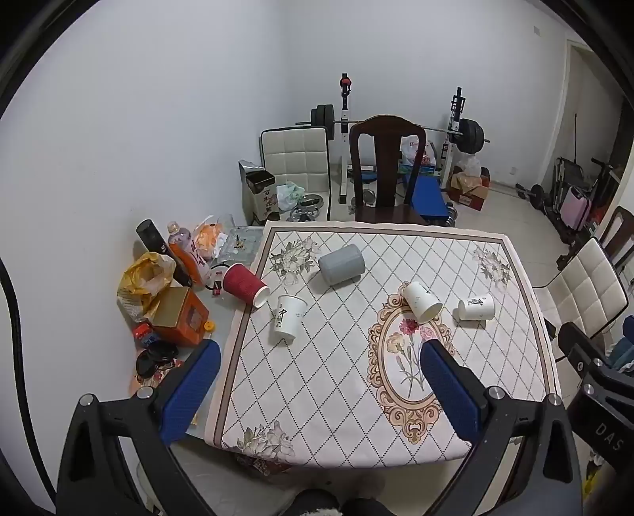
Operator: Depth estimate for the patterned tablecloth seen at <357, 397>, please. Report lengths in centimeters. Leave out the unit.
Robot: 45.6
Operator: Depth estimate for the red cup seen at <243, 284>, please. Report lengths in centimeters. Leave out the unit.
Robot: 58.8
Operator: Depth estimate for the orange box seen at <180, 315>, please. Report lengths in centimeters. Leave out the unit.
Robot: 48.2
Operator: Depth estimate for the grey cup seen at <341, 263>, please. Report lengths in centimeters. Leave out the unit.
Robot: 59.9
Operator: Depth estimate for the dark wooden chair seen at <386, 166>, please. Report lengths in centimeters. Leave out the unit.
Robot: 119.1
Operator: How broad is the grey cup seen at <341, 263>? Report lengths in centimeters. Leave out the unit.
Robot: 7.8
